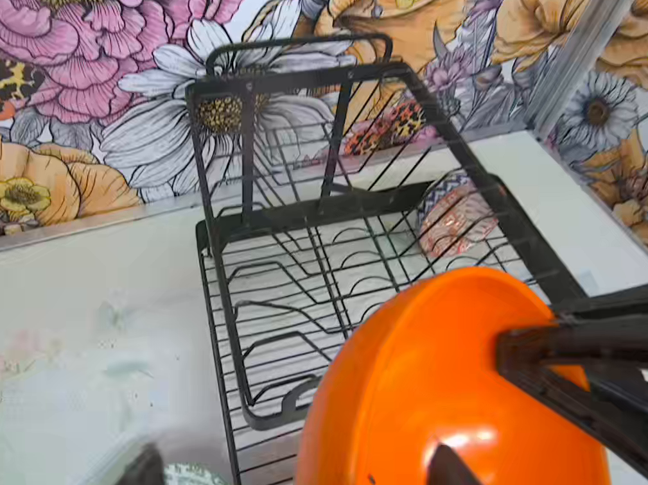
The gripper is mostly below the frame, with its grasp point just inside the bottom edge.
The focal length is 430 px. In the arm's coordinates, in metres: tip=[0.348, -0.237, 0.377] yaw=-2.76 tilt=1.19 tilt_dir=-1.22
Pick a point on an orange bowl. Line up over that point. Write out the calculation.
Orange bowl: pixel (413, 390)
Going straight down, the gripper lands at: (293, 478)
Offset right in the picture ≈ 0.040 m
Offset up in the picture ≈ 0.030 m
Picture right, in the arm's axes = (cos(yaw), sin(yaw)) = (cos(-2.76), sin(-2.76)) = (-0.928, -0.372)
Picture up, in the arm's axes = (-sin(yaw), cos(yaw)) = (0.372, -0.928)
Move = offset right × picture right + offset up × picture up = 0.040 × (-0.928, -0.372) + 0.030 × (0.372, -0.928) = (-0.026, -0.043) m
Target = tip + move = (0.348, -0.237) + (-0.026, -0.043) = (0.322, -0.280) m
Length of the move = √((-0.026)² + (-0.043)²) = 0.050 m
Lined up to begin with (within 0.02 m)? 0.050 ≥ 0.02, so no
